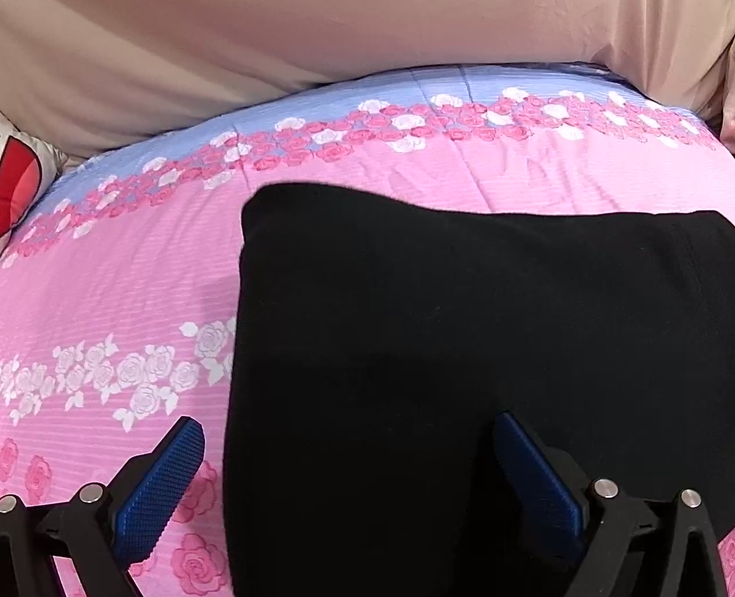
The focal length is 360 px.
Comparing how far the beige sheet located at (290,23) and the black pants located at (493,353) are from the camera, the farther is the beige sheet.
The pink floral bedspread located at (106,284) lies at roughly 250 millimetres from the camera.
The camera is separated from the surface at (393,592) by 79 millimetres.
